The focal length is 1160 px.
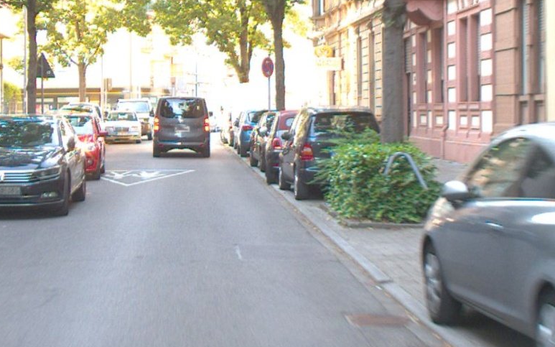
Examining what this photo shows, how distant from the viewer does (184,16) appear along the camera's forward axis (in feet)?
173

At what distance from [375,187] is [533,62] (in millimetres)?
8006

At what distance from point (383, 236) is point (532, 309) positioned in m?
7.76

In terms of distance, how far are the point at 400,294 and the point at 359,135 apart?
811 centimetres

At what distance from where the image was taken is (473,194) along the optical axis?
825 cm

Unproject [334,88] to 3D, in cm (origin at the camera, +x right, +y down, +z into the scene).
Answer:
(257, -364, 5236)

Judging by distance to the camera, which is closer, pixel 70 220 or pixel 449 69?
pixel 70 220

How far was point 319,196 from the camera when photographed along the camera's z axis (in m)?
21.6

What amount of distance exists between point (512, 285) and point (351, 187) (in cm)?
968

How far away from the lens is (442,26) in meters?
30.1

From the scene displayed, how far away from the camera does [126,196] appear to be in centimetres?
2150

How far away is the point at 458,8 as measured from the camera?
28.1 metres

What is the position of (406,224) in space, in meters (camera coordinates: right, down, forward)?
(1.70, 0.64, 15.57)

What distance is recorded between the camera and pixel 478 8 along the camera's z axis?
26430 millimetres

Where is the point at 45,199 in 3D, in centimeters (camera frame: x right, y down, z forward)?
(-341, 36, 1694)

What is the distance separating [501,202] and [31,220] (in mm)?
11043

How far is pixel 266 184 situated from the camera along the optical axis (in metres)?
25.4

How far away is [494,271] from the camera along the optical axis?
7544 millimetres

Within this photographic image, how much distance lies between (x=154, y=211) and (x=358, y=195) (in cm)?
385
